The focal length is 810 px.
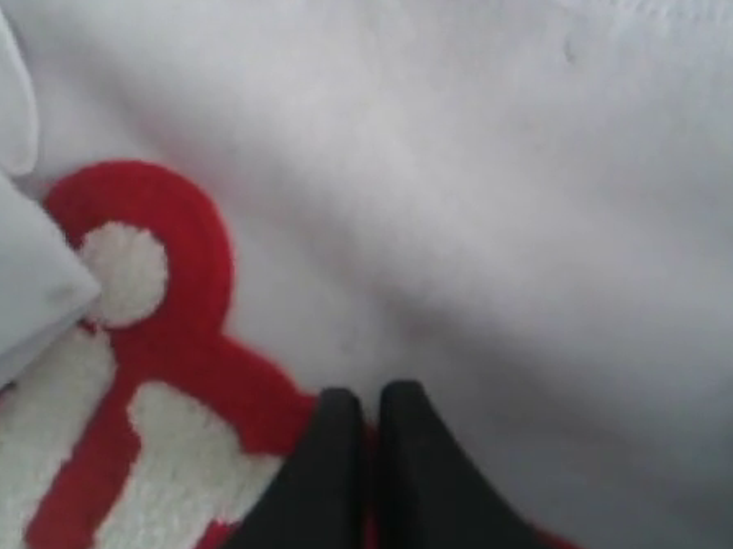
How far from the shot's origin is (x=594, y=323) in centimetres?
11.4

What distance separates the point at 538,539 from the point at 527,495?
3.9 cm

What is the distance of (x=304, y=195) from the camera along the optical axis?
0.126 metres

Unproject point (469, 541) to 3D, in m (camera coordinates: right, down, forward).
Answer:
(0.010, 0.025, 0.079)

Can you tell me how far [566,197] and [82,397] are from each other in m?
0.082

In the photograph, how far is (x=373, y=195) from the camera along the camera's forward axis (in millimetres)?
123

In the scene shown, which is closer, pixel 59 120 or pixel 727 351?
pixel 727 351

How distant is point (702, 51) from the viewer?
0.379 feet

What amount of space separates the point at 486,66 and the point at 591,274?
3.5 centimetres

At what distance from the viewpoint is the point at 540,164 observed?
0.120m

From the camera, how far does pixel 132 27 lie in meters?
0.133

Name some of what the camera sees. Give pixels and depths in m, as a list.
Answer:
- red lettering (130, 479): 0.130 m

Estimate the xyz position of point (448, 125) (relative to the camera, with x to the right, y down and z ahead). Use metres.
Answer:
(0.013, -0.023, 0.123)

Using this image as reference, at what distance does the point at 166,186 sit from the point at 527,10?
2.50 inches

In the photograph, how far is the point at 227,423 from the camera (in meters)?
0.127

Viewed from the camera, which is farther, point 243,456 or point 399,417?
point 243,456

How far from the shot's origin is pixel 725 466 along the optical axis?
11.0cm
